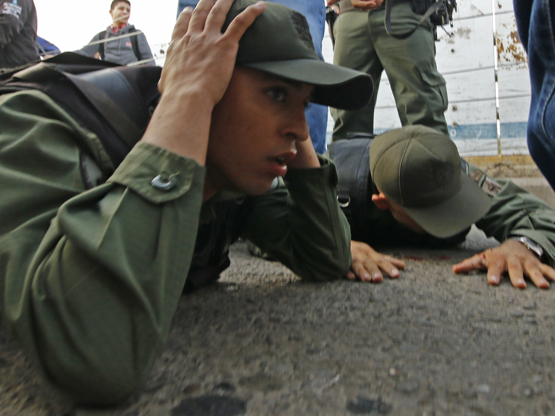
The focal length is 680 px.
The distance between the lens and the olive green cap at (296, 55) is 112.6 cm.
